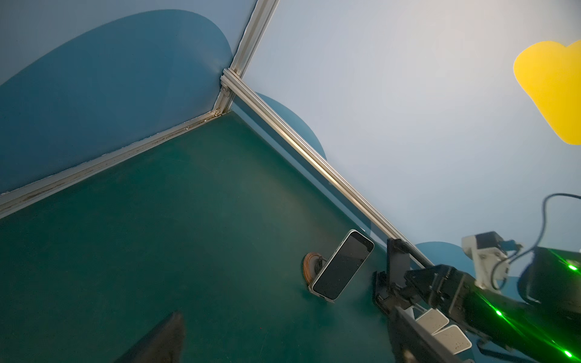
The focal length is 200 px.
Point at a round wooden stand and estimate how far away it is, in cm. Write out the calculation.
Location: (309, 267)
Endpoints: (303, 276), (319, 253)
Apparent span = sqrt((319 - 303)**2 + (276 - 253)**2) = 28 px
Actual span ~ 6.5 cm
Distance from the camera = focal length * actual span / apparent span = 200 * 6.5 / 28 = 46.4 cm
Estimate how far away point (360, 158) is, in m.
0.590
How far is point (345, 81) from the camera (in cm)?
50.5
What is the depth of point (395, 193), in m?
0.611
